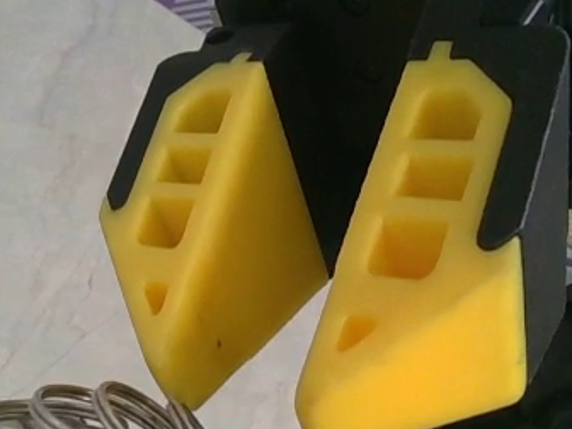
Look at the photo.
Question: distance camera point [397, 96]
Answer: That's 11.1 cm.

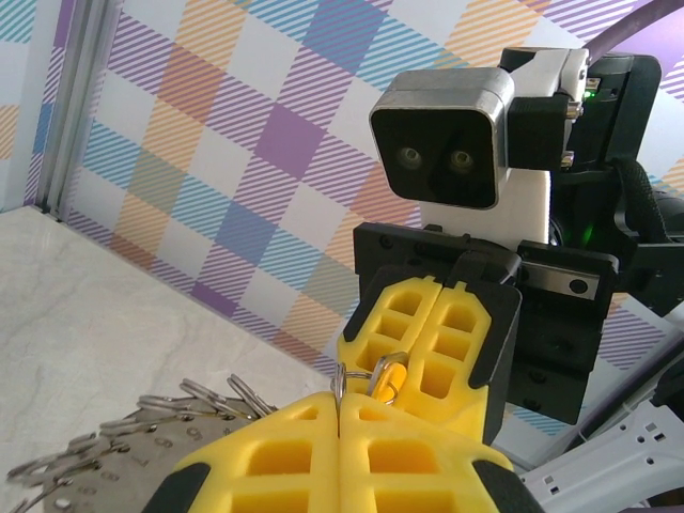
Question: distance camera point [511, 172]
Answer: That's 15.0 cm.

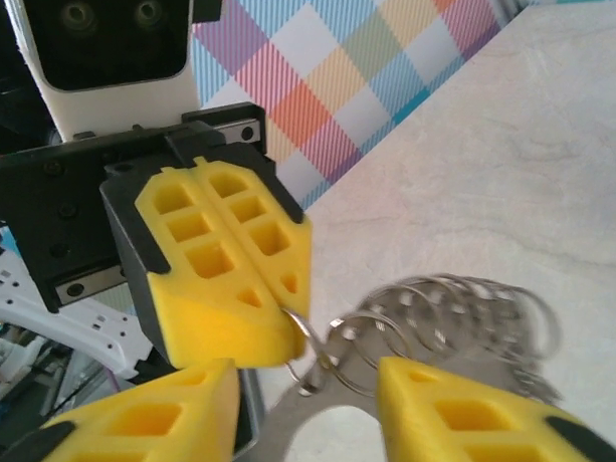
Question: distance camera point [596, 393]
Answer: That's 29.4 cm.

